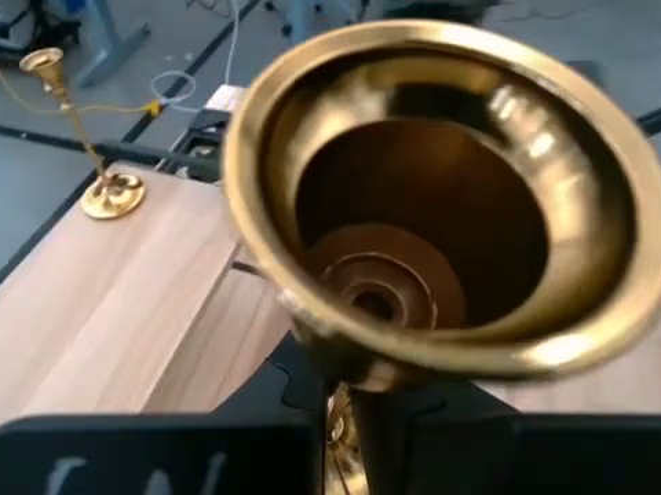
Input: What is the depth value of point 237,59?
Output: About 263.5 centimeters from the camera.
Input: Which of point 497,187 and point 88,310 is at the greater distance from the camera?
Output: The farther one is point 88,310.
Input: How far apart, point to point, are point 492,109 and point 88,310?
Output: Approximately 39.4 centimeters.
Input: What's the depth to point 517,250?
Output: Close to 7.8 centimeters.
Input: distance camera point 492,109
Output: Point 492,109 sits about 7.8 centimeters away.
